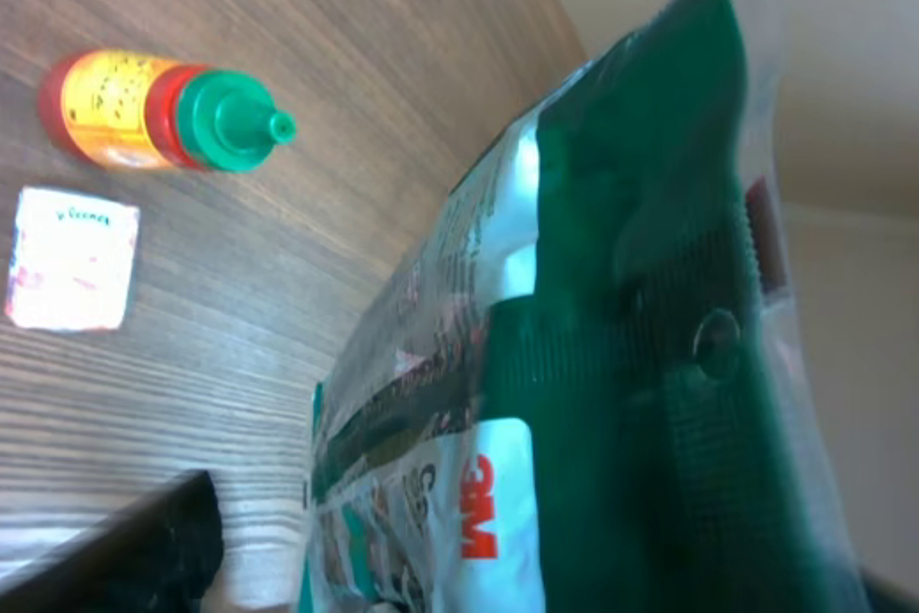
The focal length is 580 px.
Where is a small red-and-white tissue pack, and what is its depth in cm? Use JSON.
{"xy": [77, 229], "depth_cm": 30.9}
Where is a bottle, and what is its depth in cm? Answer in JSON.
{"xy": [142, 110], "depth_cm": 23.9}
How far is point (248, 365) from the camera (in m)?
0.45
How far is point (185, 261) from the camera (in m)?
0.39
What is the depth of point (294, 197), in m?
0.45
